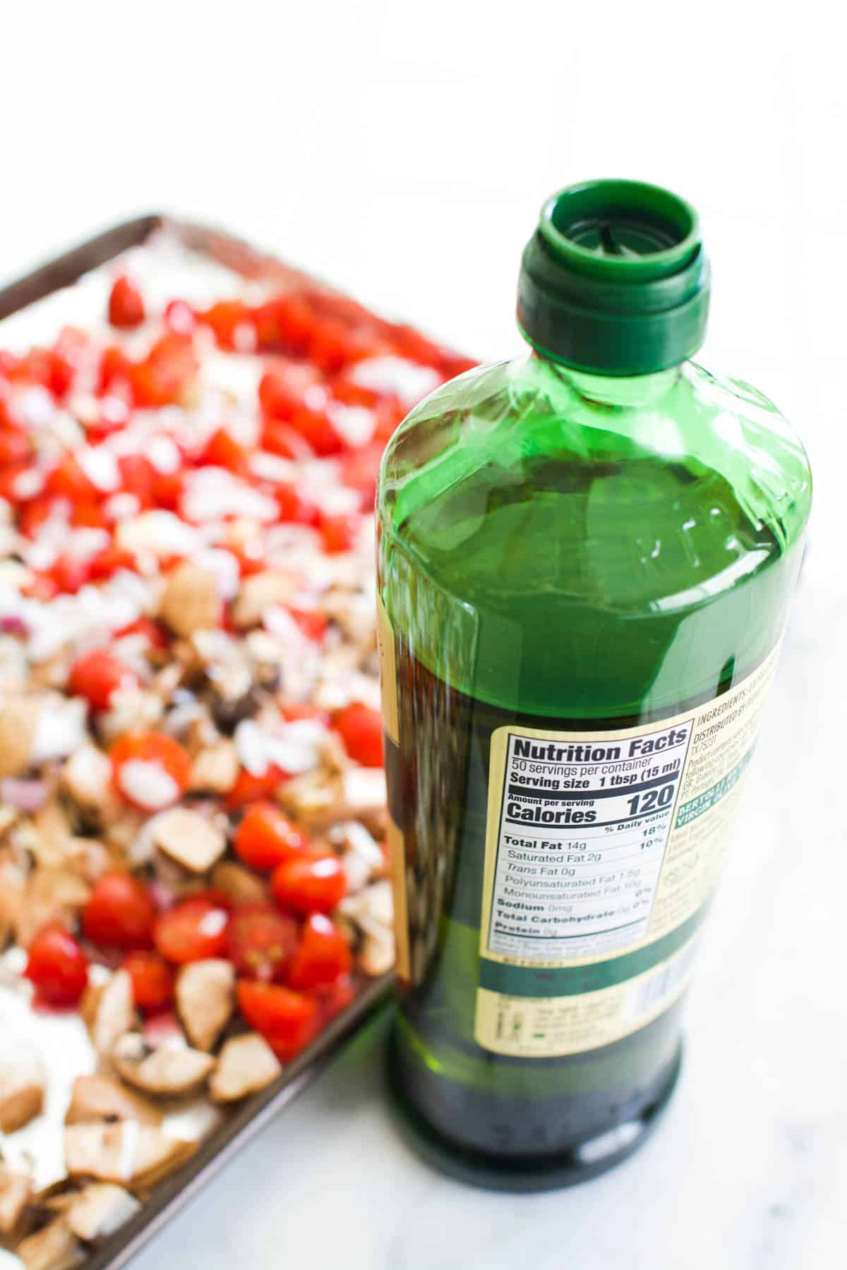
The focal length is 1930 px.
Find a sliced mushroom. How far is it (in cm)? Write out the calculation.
Pixel: (122, 1152)
Opposite edges: (65, 1149), (189, 1155)
Size in the image = sqrt((189 - 65)^2 + (1155 - 1149)^2) = 124 px
Real size ≈ 3.4 cm
Distance = focal length * real size / size in the image = 1930 * 3.4 / 124 = 52.9 cm
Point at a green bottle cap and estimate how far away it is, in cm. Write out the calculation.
Pixel: (615, 279)
Opposite edges: (607, 374), (622, 180)
Size in the image = sqrt((622 - 607)^2 + (374 - 180)^2) = 195 px
Real size ≈ 3.9 cm
Distance = focal length * real size / size in the image = 1930 * 3.9 / 195 = 38.6 cm
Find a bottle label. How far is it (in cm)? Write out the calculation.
Pixel: (605, 870)
Opposite edges: (509, 1053), (776, 649)
Size in the image = sqrt((776 - 509)^2 + (1053 - 649)^2) = 484 px
Real size ≈ 11.4 cm
Distance = focal length * real size / size in the image = 1930 * 11.4 / 484 = 45.5 cm
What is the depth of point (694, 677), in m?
0.421
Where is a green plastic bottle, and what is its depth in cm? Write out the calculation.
Pixel: (569, 691)
Opposite edges: (516, 1187), (630, 188)
Size in the image = sqrt((630 - 516)^2 + (1187 - 188)^2) = 1005 px
Real size ≈ 22.2 cm
Distance = focal length * real size / size in the image = 1930 * 22.2 / 1005 = 42.6 cm
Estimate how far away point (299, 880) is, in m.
0.584
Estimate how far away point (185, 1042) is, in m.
0.566
